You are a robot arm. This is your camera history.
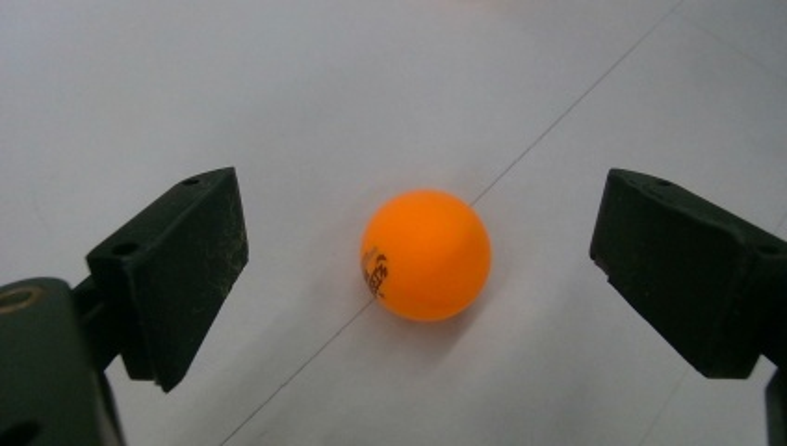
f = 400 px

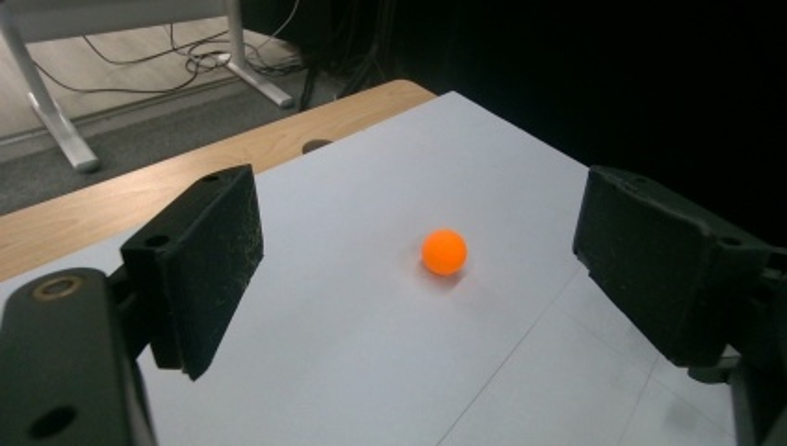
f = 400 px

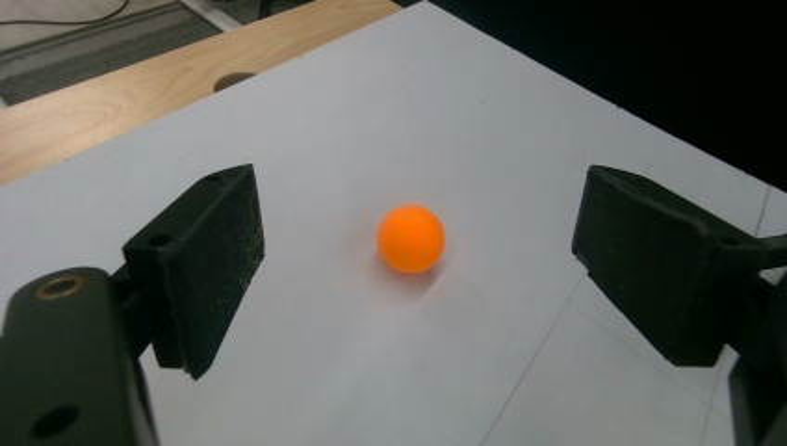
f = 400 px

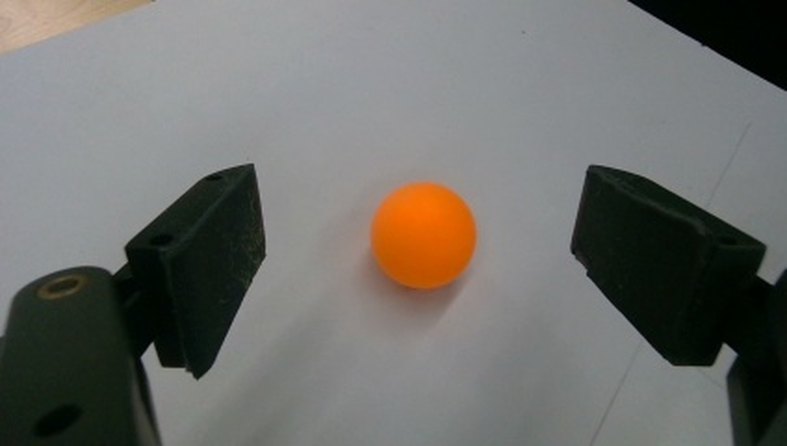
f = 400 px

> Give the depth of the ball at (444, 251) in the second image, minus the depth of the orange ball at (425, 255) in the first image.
239 millimetres.
